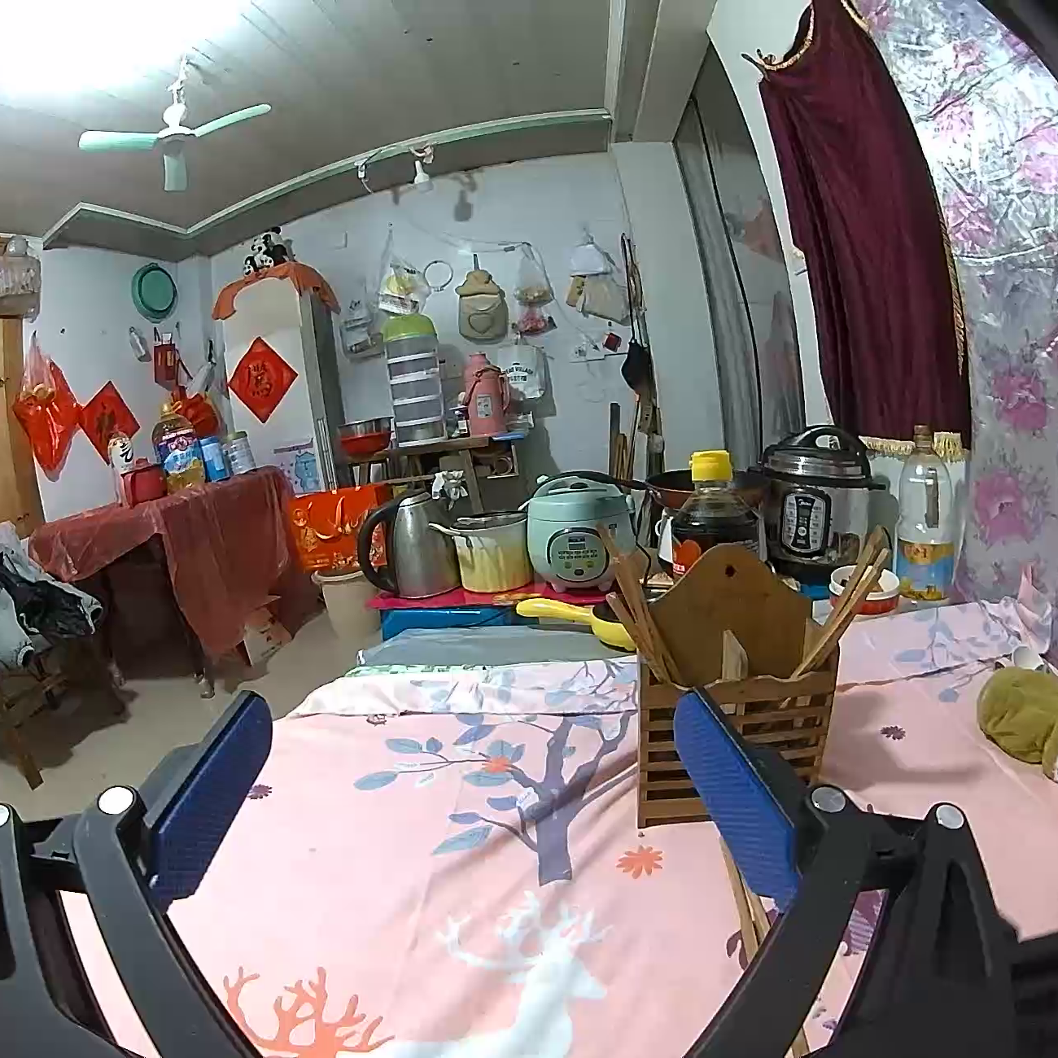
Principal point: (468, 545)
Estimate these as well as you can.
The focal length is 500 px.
Estimate the camera-relative 3D coordinates of the rice cooker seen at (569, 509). Units: cm. Axes: x right, y down, z forward. Answer: (17.7, -8.5, 92.7)
